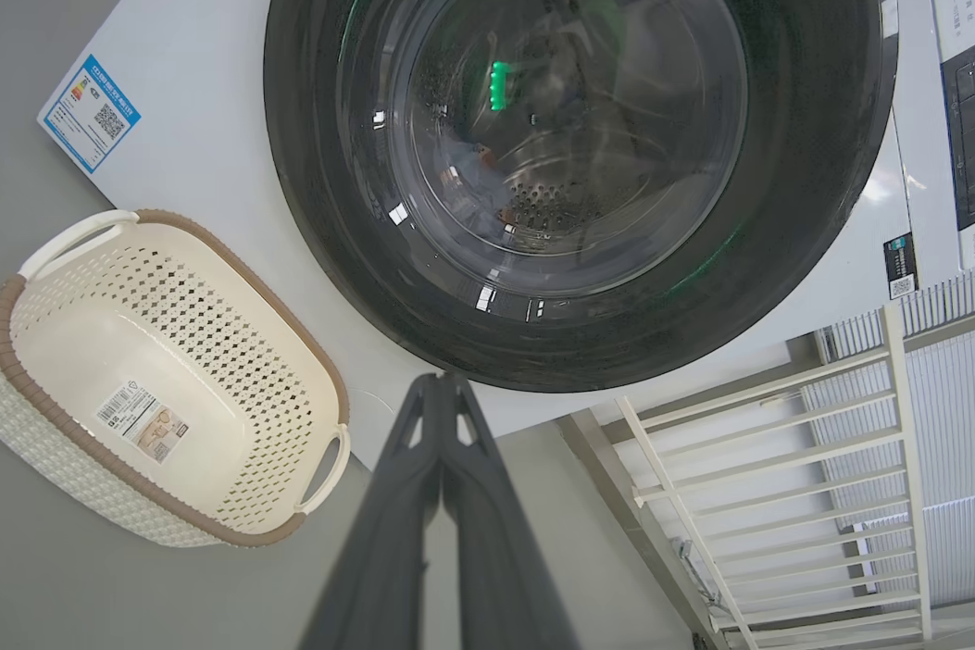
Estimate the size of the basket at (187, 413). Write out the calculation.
Physical size ~ 27.7 cm
Edge pixels: (26, 261), (302, 521)
Apparent size = sqrt((302 - 26)**2 + (521 - 261)**2) = 379 px
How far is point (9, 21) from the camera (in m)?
0.447
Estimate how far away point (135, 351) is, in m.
0.445
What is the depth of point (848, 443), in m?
1.282
